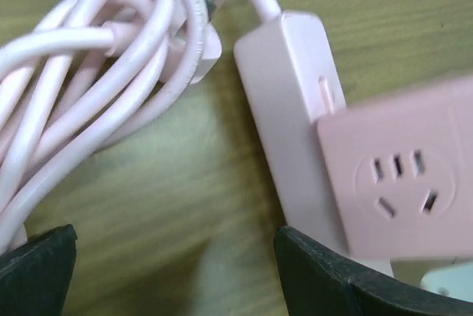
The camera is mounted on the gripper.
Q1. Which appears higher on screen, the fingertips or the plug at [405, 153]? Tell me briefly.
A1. The plug at [405, 153] is higher in the image.

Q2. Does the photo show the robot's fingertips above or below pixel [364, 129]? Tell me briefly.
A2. The robot's fingertips appear below pixel [364, 129] in the photo.

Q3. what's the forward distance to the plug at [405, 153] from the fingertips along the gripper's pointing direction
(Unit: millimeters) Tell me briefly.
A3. 10 mm more.

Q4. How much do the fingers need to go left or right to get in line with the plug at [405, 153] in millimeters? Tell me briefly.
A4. It's 82 mm to the right.

